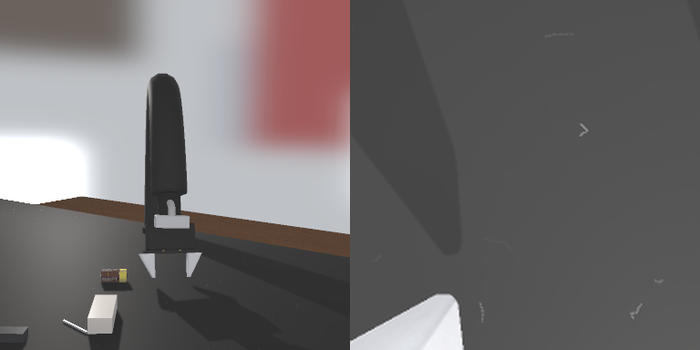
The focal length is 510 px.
> Where along the depth axis is the spot at <437, 7>, counting from the camera?
Options: 282 mm | 130 mm
130 mm
> the depth at the spot at <439, 31>?
Options: 130 mm | 84 mm | 35 mm | 54 mm
130 mm
> How far away from the viewer does the spot at <520, 301> sit?
Options: 1222 mm | 123 mm | 264 mm | 568 mm
123 mm
> At what distance from the camera does the spot at <488, 126> appear?
Options: 37 mm | 84 mm | 126 mm | 56 mm
126 mm
> Tell me the distance from the camera to the spot at <554, 216>.
Options: 57 mm | 121 mm
121 mm
> How far away does the spot at <674, 48> sit from the point where this was shot?
Options: 203 mm | 114 mm | 64 mm
114 mm
